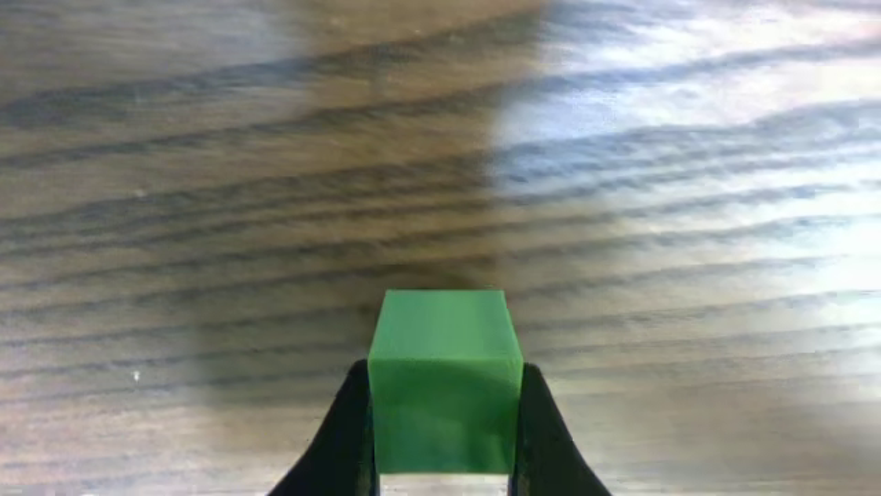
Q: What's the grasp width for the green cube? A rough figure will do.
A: 27 millimeters
